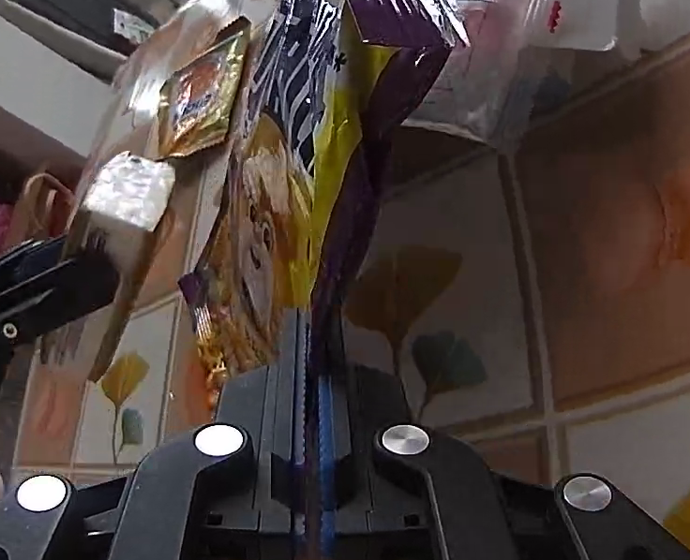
Taking pixel (248, 384) as the reference, pixel (247, 36) is farther away by 307 millimeters.
Pixel (647, 489) has a depth from the camera of 132 millimeters.
The distance between the camera and pixel (672, 32) comes out to 168 millimeters.
From where the picture was taken, pixel (188, 41) is about 504 millimeters away.
